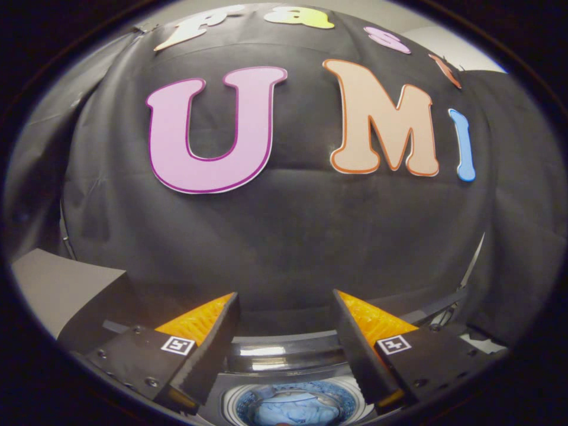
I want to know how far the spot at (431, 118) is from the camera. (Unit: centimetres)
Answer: about 34.3 centimetres
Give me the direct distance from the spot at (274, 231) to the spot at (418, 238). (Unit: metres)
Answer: about 0.374 metres
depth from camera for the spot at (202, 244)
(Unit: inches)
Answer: about 14.4 inches
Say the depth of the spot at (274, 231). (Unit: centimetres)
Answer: about 37.3 centimetres
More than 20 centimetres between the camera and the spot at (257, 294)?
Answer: yes
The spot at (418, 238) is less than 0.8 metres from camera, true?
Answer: yes
